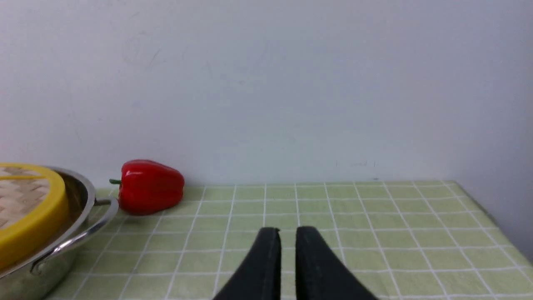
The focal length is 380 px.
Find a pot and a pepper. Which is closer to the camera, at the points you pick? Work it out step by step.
Pot: pixel (79, 196), depth ≈ 45.2 cm
Pepper: pixel (150, 192), depth ≈ 52.2 cm
Compare the depths: 45.2 < 52.2
Answer: pot
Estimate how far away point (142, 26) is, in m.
0.50
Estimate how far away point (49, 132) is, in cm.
55.7
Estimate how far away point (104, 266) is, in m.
0.44
